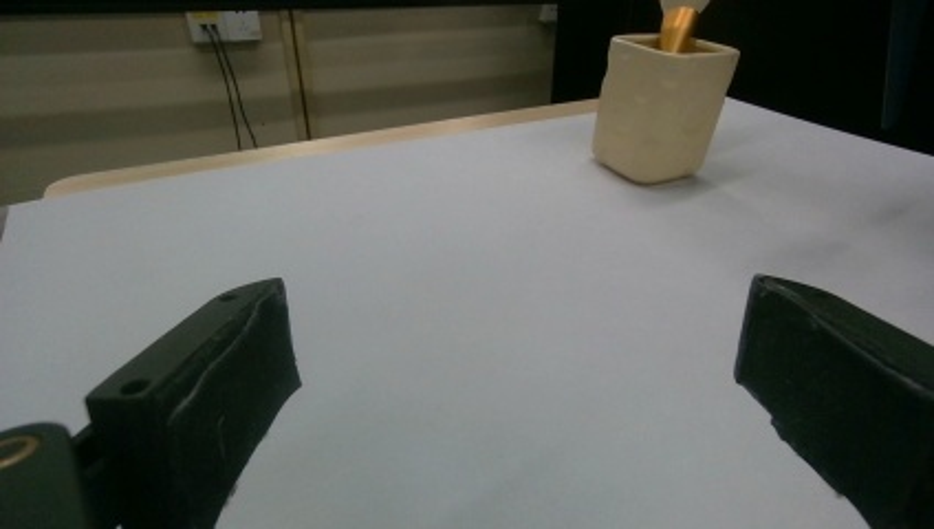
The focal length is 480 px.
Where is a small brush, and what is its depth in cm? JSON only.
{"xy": [672, 36], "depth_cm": 37.8}
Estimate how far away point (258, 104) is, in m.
1.380
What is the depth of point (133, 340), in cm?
24.1
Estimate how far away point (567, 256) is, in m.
0.320
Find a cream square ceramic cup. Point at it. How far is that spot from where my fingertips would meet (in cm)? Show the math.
Where the fingertips would meet: at (508, 296), depth ≈ 11.4 cm
Cream square ceramic cup: at (664, 93), depth ≈ 36.8 cm
Ahead = object depth − fingertip depth = 36.8 − 11.4 = 25.4 cm
Right of the fingertips ≈ 14.2 cm
Down from the fingertips ≈ -14.0 cm
Distance = √(ahead² + right² + down²) = √(25.4² + 14.2² + (-14.0)²) = 32.3 cm
